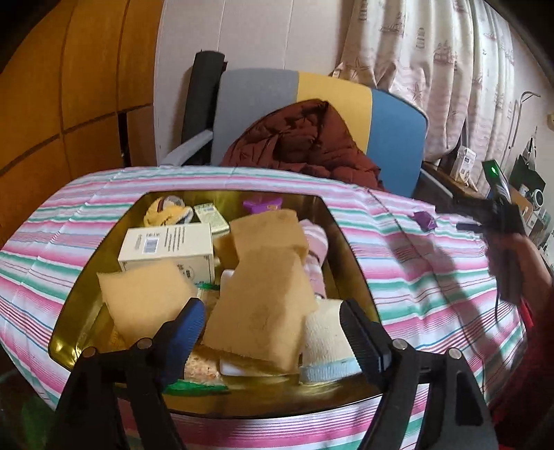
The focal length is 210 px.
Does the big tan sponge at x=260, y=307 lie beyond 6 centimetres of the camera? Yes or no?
yes

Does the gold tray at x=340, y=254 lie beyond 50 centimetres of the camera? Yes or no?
no

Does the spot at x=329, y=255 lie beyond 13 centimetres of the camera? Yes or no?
yes

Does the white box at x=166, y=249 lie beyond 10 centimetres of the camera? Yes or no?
yes

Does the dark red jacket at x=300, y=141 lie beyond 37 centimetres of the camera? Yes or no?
yes

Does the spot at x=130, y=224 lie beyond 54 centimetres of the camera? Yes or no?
no

